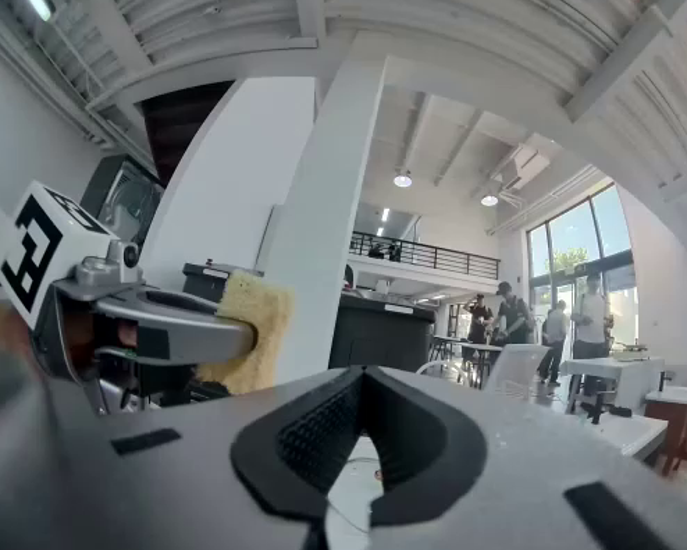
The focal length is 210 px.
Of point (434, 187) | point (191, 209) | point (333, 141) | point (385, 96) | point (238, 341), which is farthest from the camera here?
point (434, 187)

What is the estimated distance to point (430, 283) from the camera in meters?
6.415

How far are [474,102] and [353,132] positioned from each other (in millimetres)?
1028

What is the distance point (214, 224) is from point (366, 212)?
5.835 metres

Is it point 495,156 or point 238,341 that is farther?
point 495,156

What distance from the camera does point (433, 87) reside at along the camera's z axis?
0.927m

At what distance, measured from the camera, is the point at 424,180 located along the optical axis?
6130 mm

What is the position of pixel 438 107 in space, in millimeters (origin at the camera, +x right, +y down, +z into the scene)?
(2112, -3846, 3658)

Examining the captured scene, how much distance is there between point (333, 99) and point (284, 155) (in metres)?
1.534

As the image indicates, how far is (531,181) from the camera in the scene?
421.1cm

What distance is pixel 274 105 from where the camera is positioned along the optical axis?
149.9 centimetres

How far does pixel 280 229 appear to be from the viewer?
0.603 meters

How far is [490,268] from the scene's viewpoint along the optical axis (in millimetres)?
6342

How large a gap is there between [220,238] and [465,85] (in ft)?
6.184

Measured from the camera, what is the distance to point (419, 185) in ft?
20.389

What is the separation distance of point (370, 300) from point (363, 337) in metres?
0.164

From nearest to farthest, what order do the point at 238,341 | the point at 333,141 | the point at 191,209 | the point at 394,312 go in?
the point at 238,341
the point at 333,141
the point at 394,312
the point at 191,209

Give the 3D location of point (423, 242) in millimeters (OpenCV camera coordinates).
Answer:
(2612, -1042, 6458)

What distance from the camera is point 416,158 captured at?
5425 mm

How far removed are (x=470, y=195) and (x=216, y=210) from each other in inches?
285.18

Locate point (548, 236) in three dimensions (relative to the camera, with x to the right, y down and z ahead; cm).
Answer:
(575.2, -103.3, 422.0)

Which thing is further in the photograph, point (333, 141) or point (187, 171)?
point (187, 171)
